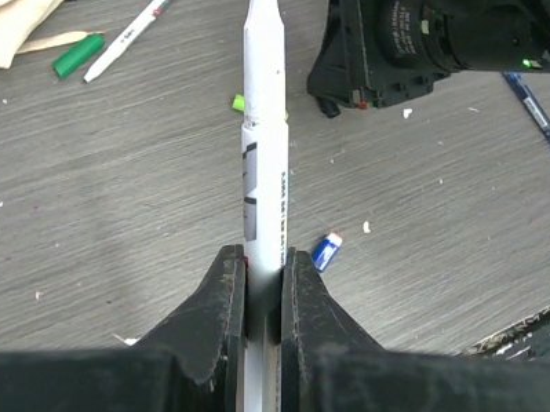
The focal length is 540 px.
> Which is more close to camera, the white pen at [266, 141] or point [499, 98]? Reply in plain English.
The white pen at [266, 141] is nearer.
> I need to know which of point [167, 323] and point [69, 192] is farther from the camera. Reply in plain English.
Point [69, 192], it's more distant.
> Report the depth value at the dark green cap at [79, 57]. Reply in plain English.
37.9 cm or so.
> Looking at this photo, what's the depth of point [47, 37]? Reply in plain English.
Approximately 38.3 cm.
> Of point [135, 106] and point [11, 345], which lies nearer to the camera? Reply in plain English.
Point [11, 345] is closer to the camera.
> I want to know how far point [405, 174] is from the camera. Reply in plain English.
Approximately 43.6 cm.
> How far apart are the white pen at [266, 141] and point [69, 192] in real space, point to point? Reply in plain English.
My estimate is 29.0 cm.
